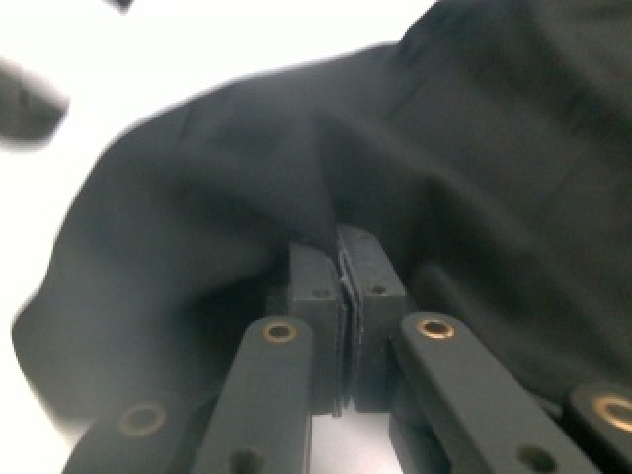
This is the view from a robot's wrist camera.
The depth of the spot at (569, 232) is 0.165 metres.
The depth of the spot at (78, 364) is 0.119 metres.
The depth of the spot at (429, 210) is 0.167 metres.
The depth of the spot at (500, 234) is 0.159 metres.
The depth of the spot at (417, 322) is 0.074 metres.
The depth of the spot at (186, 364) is 0.125 metres.
